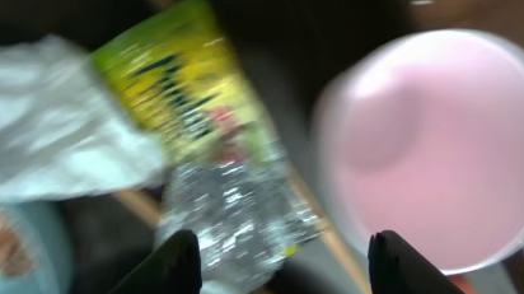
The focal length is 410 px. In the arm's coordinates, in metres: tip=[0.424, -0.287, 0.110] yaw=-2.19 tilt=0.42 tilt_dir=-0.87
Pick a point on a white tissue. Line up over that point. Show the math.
White tissue: pixel (5, 113)
Where the gripper would land: (261, 170)
Offset right in the image ≈ -0.099 m
Offset up in the image ≈ 0.027 m
Image right, in the arm's axes = (cos(yaw), sin(yaw)) = (cos(-2.19), sin(-2.19)) = (-0.580, -0.814)
Image up, in the arm's axes = (-sin(yaw), cos(yaw)) = (0.814, -0.580)
Move = offset right × image right + offset up × image up = -0.099 × (-0.580, -0.814) + 0.027 × (0.814, -0.580) = (0.079, 0.065) m
Target = tip + move = (0.424, -0.287) + (0.079, 0.065) = (0.503, -0.222) m
Distance to move = √(0.079² + 0.065²) = 0.102 m
Lined up before the move (within 0.02 m)? 0.102 ≥ 0.02, so no
